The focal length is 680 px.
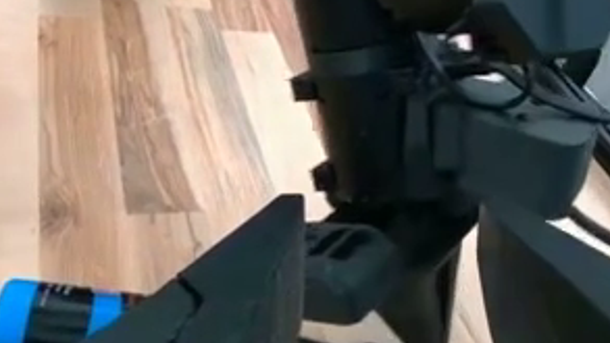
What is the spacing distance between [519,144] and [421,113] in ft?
0.125

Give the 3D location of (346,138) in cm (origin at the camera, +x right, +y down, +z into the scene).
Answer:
(1.7, -1.4, 26.8)

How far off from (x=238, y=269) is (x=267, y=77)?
424 mm

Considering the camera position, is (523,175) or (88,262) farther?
(88,262)

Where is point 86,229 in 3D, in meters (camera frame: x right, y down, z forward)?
(-0.113, 0.029, 0.359)

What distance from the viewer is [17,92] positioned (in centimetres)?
41.8

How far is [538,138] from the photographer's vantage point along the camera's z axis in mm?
234

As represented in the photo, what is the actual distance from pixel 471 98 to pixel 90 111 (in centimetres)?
26.0

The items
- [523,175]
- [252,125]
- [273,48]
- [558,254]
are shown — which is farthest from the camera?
[273,48]

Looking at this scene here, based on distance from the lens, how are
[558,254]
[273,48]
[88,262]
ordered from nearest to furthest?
1. [558,254]
2. [88,262]
3. [273,48]

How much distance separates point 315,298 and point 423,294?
79mm

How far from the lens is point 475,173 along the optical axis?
0.250m

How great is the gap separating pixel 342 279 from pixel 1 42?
1.074ft

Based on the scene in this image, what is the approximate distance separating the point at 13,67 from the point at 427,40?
29.3 centimetres

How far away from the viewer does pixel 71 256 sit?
0.345m

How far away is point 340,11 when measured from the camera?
25.0 centimetres

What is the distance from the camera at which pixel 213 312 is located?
0.069 metres

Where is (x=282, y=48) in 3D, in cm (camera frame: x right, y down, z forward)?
(-1.8, -9.7, 52.7)

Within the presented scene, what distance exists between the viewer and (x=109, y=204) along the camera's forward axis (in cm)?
37.4

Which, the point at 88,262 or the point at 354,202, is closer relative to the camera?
the point at 354,202

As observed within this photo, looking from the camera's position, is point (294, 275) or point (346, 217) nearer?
point (294, 275)

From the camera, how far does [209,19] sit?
1.738ft

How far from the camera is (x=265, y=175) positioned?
0.420 m
